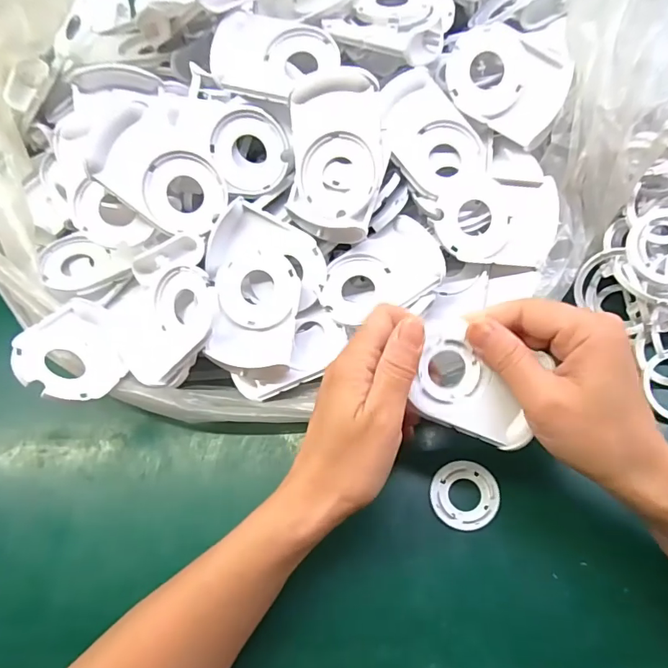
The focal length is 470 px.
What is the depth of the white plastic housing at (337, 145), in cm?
30.8
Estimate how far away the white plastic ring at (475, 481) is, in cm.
30.9
